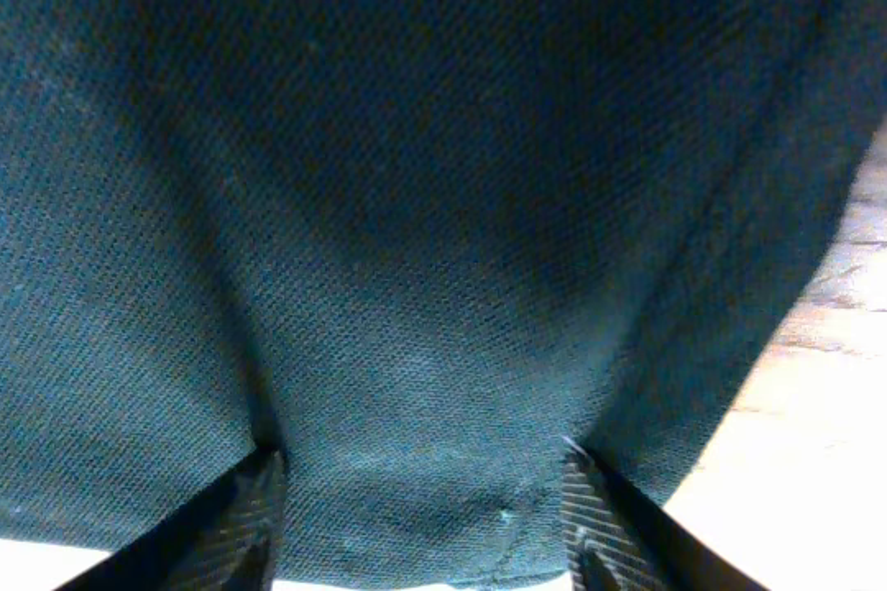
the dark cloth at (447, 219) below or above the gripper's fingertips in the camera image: Above.
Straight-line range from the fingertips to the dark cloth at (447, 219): 2.1 in.
